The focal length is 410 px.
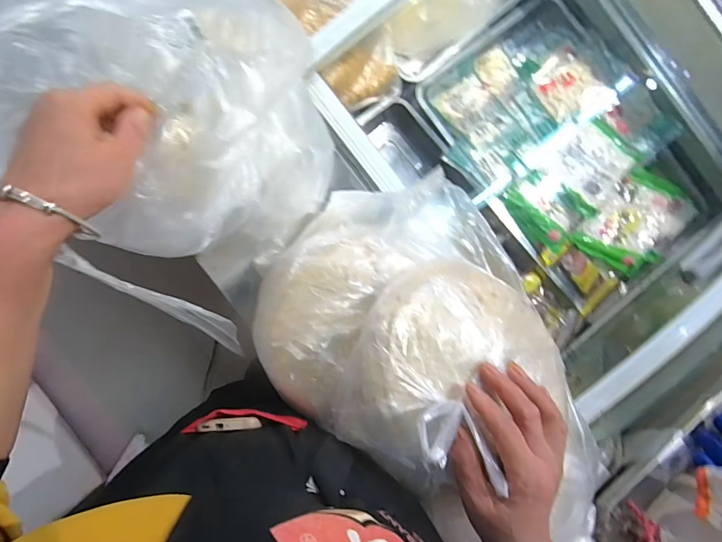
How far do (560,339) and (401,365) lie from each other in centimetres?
53.3

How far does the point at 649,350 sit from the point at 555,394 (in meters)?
0.303

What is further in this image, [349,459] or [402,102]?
[402,102]

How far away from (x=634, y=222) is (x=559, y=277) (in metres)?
0.186

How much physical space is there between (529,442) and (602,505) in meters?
0.269

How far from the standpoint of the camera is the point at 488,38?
85.7 centimetres

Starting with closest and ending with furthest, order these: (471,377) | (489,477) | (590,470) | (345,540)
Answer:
(345,540), (489,477), (471,377), (590,470)

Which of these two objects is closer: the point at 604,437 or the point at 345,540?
the point at 345,540

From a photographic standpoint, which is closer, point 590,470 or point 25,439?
point 590,470

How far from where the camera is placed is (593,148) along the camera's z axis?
84.0cm

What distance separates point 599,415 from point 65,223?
647 millimetres

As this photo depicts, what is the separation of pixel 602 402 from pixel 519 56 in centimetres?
69.0

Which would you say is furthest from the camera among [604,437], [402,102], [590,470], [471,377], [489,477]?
[402,102]

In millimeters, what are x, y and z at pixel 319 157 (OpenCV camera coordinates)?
(-46, -118, 438)

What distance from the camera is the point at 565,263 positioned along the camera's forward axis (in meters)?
0.815

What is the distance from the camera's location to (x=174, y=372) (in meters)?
1.096

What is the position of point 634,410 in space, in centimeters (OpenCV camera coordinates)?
(36.2, 18.8, 55.2)

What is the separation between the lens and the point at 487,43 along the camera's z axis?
0.859 m

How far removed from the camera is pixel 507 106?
852mm

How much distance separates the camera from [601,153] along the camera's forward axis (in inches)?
32.89

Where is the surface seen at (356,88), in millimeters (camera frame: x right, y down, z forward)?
(-10, -296, 699)

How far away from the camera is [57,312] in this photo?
0.947 metres

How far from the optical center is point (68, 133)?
0.268 m
